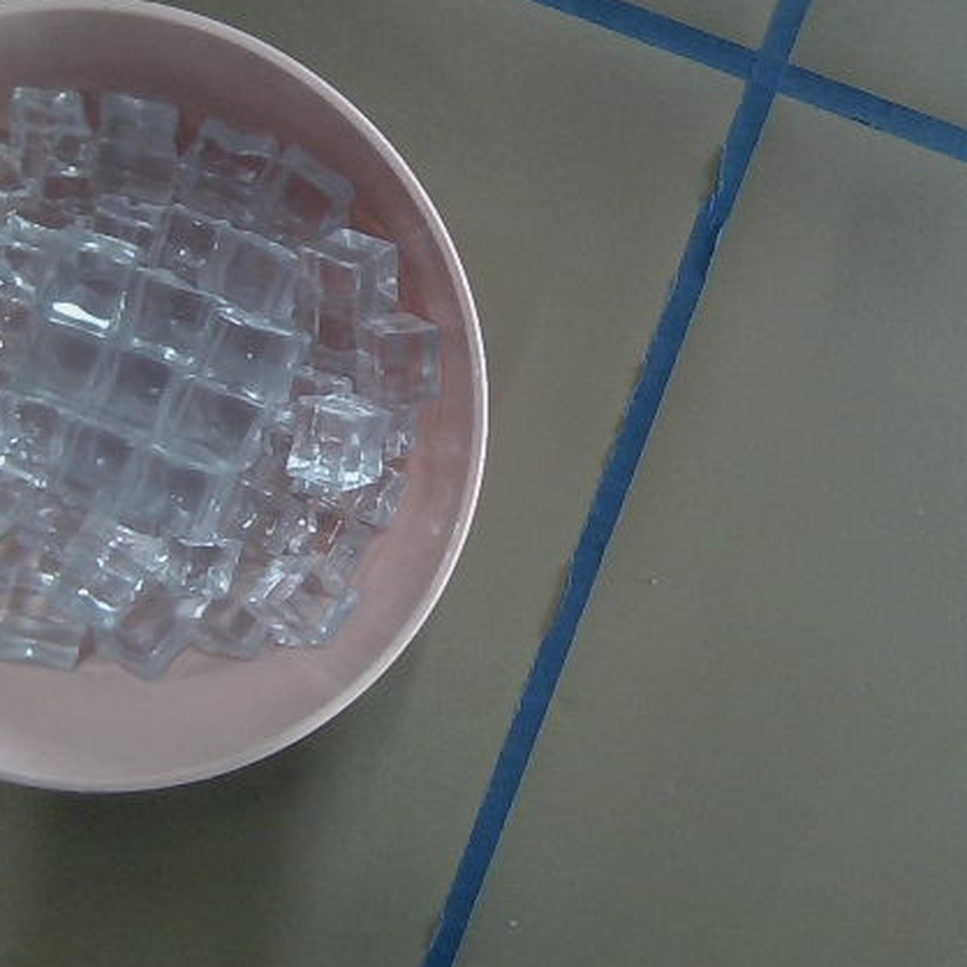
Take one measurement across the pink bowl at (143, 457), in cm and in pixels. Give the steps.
Physical size ≈ 20.1 cm
Opposite edges: (143, 3), (143, 787)
Apparent size = 787 − 3 = 784 px
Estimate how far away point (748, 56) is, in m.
0.359
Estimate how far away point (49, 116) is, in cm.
30.4
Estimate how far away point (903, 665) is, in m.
0.378
